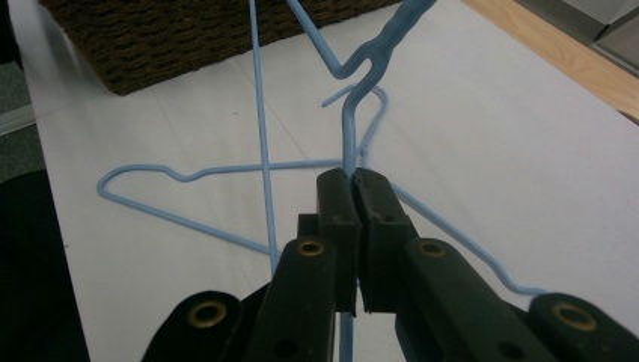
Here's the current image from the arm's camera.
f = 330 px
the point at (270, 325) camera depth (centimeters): 5.2
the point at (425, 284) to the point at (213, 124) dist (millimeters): 285
